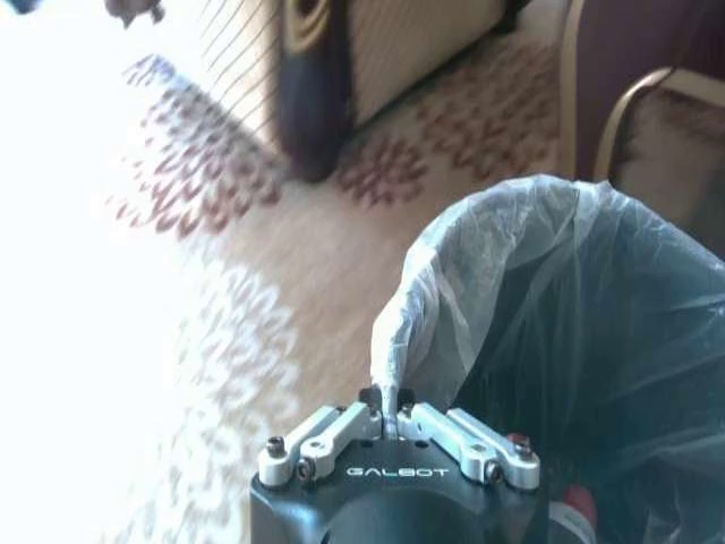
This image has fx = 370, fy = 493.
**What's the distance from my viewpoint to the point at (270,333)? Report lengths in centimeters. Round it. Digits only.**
64

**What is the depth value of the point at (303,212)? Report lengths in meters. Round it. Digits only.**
0.79

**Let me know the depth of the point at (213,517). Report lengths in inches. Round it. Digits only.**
19

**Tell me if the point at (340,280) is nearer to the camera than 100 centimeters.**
yes

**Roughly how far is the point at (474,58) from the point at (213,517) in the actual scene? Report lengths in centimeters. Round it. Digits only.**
107

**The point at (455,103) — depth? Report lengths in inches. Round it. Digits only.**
38

